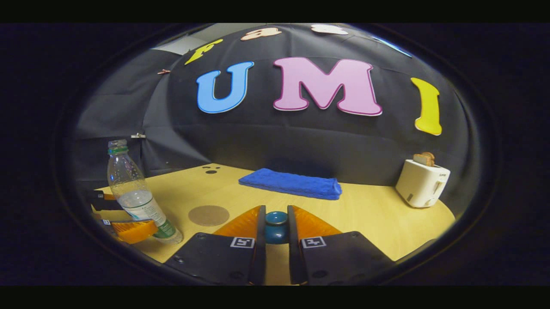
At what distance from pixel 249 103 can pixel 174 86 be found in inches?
29.82

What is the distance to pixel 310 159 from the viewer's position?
527 millimetres

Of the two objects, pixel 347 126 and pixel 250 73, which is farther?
pixel 250 73

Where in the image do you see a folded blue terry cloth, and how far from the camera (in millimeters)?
(290, 183), 472 millimeters

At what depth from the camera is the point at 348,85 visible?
38.3 cm

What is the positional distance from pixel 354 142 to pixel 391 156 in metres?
0.175

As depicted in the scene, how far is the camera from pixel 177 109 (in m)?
0.711

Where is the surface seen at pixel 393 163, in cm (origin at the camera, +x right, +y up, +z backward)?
(45.9, -2.4, -39.0)

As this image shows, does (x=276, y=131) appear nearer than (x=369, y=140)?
No

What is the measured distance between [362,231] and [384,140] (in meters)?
0.375

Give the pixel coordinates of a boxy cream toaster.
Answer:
(422,182)

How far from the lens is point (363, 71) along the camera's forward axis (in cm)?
34.7

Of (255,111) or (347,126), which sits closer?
(347,126)

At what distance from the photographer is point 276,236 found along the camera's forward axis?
0.102m

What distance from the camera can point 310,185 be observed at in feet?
1.471

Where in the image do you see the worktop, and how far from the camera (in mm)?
[369, 214], 269 mm

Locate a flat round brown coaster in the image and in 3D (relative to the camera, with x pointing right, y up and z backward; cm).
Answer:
[209,215], at (-16.1, -15.6, -27.5)

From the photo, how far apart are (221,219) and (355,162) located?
0.487 m

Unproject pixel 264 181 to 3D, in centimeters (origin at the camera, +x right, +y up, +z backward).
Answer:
(-4.0, -9.6, -48.7)

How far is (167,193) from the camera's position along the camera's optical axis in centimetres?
34.3

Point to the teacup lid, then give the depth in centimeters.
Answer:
(276,227), 11.0 centimeters

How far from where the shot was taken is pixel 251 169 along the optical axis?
2.157 ft
